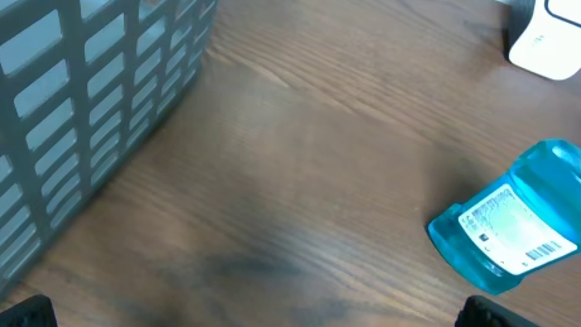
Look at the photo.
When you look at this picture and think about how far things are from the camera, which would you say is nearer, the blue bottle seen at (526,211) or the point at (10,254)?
The point at (10,254).
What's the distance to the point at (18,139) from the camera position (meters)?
0.171 meters.
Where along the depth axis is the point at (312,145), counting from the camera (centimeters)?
38.1 centimeters.
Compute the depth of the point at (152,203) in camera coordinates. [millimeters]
304 millimeters.
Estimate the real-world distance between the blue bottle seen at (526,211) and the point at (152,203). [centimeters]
26.2 centimeters.
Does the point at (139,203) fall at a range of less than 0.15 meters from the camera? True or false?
False.
